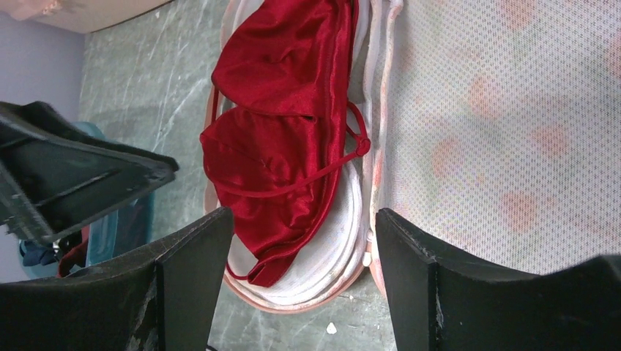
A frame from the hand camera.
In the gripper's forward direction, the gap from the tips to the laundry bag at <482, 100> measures 8.5 centimeters.
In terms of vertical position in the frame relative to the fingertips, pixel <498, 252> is further down.
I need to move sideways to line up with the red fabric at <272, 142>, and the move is 3.1 centimeters to the left.
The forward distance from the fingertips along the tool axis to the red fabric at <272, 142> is 10.8 centimeters.
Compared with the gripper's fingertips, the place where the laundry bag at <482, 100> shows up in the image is higher.
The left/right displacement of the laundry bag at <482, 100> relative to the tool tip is 11.2 centimeters to the right.
